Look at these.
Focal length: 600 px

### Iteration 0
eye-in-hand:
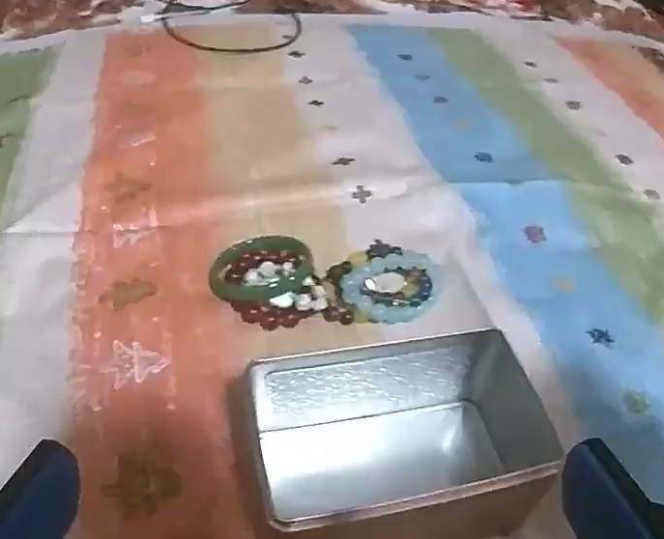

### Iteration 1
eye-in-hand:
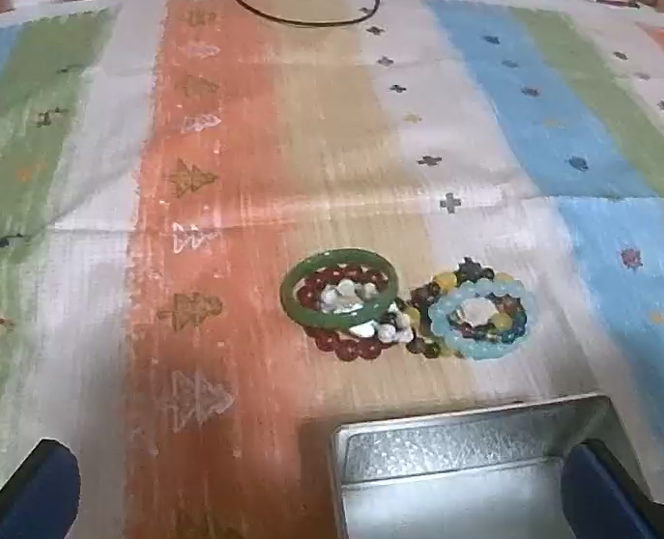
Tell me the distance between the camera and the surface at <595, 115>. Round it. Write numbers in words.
Fifty-four centimetres
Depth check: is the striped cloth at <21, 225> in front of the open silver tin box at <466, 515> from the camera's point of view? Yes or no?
No
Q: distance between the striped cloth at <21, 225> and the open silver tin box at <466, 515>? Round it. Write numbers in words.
Thirty-five centimetres
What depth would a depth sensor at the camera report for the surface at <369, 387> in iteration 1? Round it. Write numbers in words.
Thirty-three centimetres
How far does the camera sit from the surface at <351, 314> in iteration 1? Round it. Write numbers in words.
Thirty-six centimetres
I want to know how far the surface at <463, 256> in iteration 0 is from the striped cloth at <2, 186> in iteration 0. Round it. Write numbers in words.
Thirty-nine centimetres
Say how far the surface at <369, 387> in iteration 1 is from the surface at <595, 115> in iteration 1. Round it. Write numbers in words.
Thirty-nine centimetres
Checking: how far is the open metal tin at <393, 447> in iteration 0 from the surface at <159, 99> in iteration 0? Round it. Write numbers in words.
Forty-three centimetres
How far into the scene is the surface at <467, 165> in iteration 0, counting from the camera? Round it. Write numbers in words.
Fifty-four centimetres
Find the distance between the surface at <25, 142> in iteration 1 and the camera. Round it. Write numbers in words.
Forty-six centimetres
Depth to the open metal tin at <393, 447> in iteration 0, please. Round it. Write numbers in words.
Thirty-two centimetres
